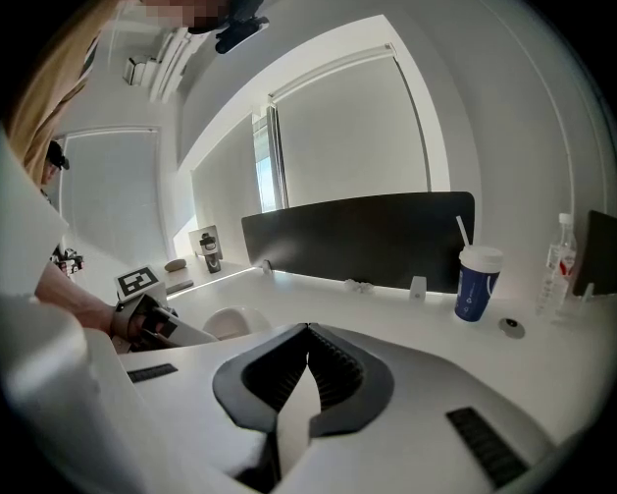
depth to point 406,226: 30.0 cm
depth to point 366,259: 37.4 cm
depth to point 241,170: 88.2 cm
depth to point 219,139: 96.9 cm
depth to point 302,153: 69.7 cm
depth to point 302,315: 33.6 cm
